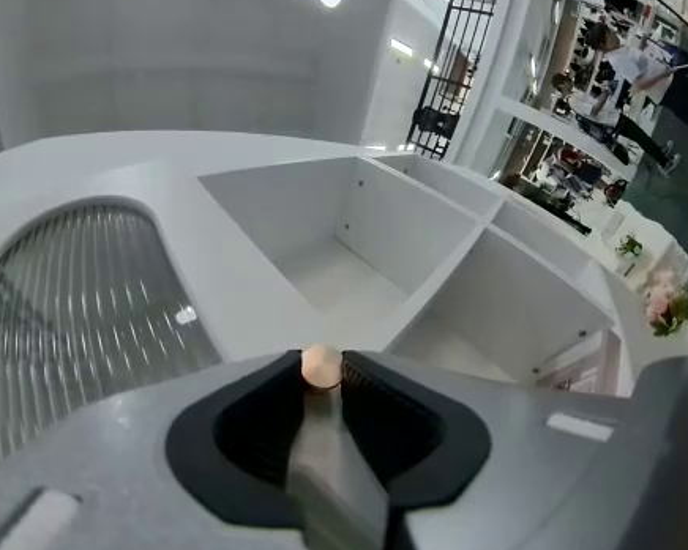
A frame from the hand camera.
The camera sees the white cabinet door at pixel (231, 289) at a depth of 0.5 ft.
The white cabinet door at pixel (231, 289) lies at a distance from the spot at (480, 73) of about 15.7 ft.
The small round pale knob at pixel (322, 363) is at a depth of 0.4 ft.
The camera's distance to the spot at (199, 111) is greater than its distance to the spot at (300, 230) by 7.9 ft.
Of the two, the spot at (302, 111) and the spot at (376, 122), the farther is the spot at (376, 122).
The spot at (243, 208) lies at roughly 1.3 ft from the camera.
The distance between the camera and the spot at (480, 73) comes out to 9.1 ft.
